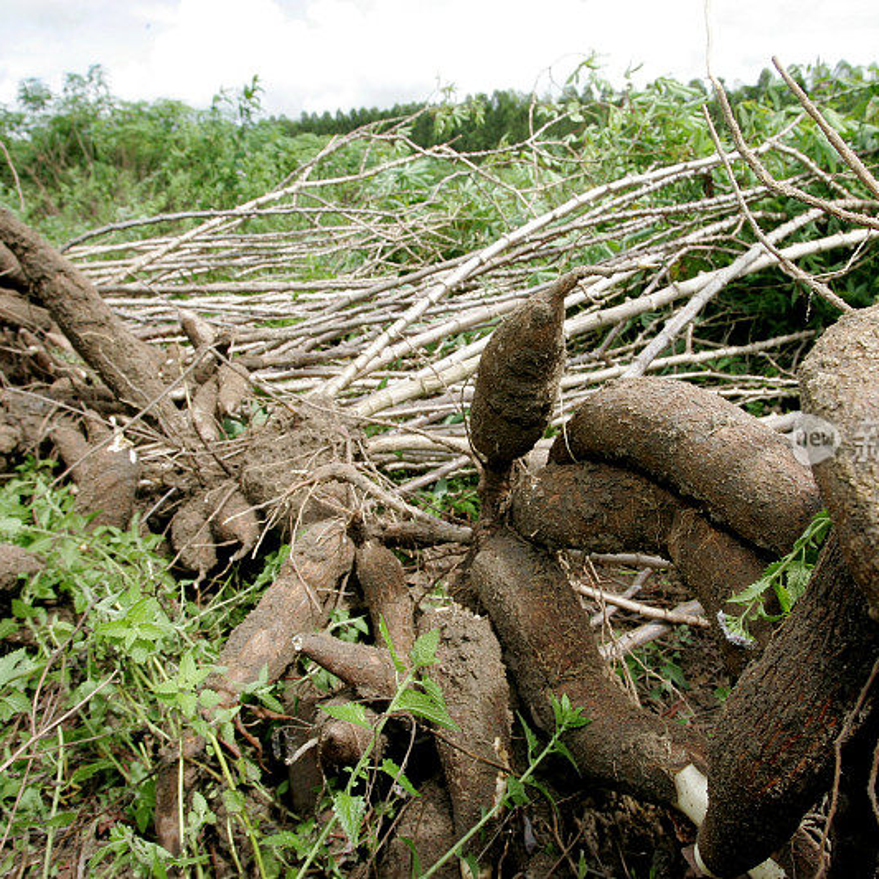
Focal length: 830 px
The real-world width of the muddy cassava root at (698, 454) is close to 8.2 cm.
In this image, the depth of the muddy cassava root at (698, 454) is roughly 64.3 cm.
